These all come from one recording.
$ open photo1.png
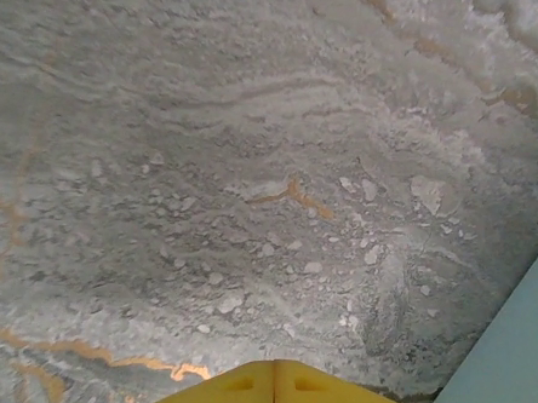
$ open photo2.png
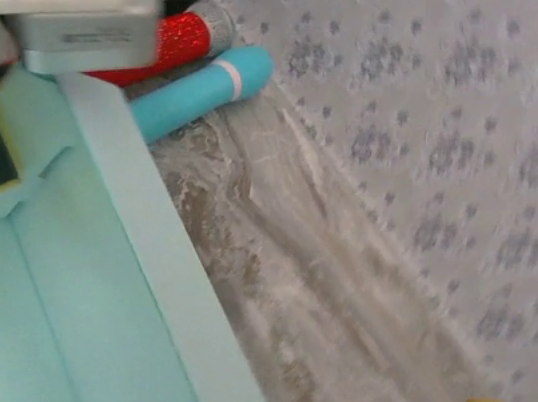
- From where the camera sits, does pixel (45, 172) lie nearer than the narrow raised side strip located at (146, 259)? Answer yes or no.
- No
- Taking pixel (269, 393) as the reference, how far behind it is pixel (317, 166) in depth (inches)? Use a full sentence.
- Relative to the camera, pixel (317, 166) is deeper than pixel (269, 393) by 7.1 inches.
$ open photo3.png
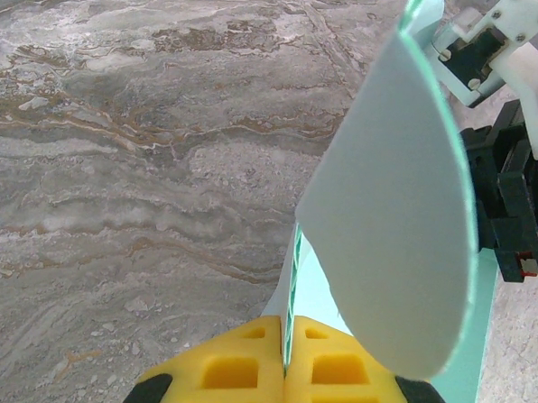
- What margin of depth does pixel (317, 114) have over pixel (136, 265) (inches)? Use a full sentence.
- Along the depth axis, pixel (317, 114) lies beyond pixel (136, 265) by 4.0 inches.
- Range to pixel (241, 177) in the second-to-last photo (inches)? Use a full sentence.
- Seen from the camera, pixel (241, 177) in the second-to-last photo lies at a depth of 17.9 inches.
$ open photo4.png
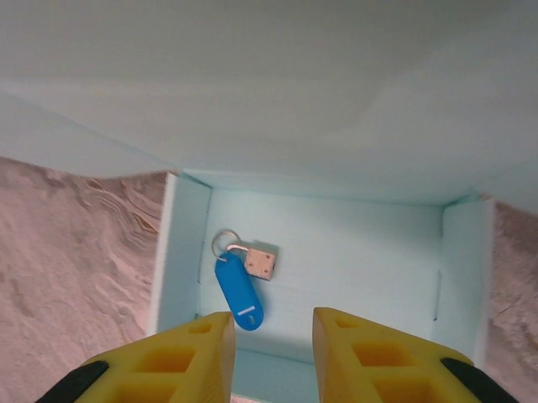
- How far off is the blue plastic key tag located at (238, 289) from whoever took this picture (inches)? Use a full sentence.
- From the viewpoint of this photo, the blue plastic key tag located at (238, 289) is 7.7 inches away.
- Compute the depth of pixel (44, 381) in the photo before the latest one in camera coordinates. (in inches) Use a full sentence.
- From the lens, pixel (44, 381) in the photo before the latest one is about 6.1 inches away.
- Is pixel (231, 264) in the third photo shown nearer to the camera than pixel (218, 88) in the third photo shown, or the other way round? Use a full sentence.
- Measured from the camera, the closer of pixel (218, 88) in the third photo shown and pixel (231, 264) in the third photo shown is pixel (231, 264) in the third photo shown.
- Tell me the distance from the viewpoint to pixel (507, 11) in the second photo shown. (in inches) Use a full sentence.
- The z-distance from the camera to pixel (507, 11) in the second photo shown is 17.3 inches.
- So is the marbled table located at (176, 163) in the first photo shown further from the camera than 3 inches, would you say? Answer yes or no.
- Yes
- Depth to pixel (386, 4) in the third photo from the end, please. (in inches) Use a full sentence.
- The distance from the camera to pixel (386, 4) in the third photo from the end is 19.6 inches.
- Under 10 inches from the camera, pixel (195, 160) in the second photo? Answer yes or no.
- No
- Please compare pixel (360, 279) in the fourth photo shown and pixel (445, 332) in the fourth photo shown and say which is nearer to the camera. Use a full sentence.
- Of pixel (360, 279) in the fourth photo shown and pixel (445, 332) in the fourth photo shown, the camera is closer to pixel (445, 332) in the fourth photo shown.
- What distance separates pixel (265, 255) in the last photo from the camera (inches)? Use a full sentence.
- By my estimate, pixel (265, 255) in the last photo is 7.7 inches from the camera.
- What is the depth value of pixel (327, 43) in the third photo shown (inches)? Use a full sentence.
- The estimated depth of pixel (327, 43) in the third photo shown from the camera is 13.8 inches.
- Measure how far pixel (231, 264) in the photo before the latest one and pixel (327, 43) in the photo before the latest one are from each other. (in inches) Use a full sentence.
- From pixel (231, 264) in the photo before the latest one to pixel (327, 43) in the photo before the latest one it is 10.0 inches.
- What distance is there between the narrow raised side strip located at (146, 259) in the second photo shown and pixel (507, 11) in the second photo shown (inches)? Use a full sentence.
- Measured in 3D, the distance from the narrow raised side strip located at (146, 259) in the second photo shown to pixel (507, 11) in the second photo shown is 15.8 inches.
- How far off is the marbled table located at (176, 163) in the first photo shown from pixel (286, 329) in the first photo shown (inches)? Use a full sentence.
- The marbled table located at (176, 163) in the first photo shown lies at a distance from pixel (286, 329) in the first photo shown of about 2.0 inches.
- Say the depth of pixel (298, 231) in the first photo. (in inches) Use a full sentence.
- Pixel (298, 231) in the first photo appears at a camera distance of 4.7 inches.
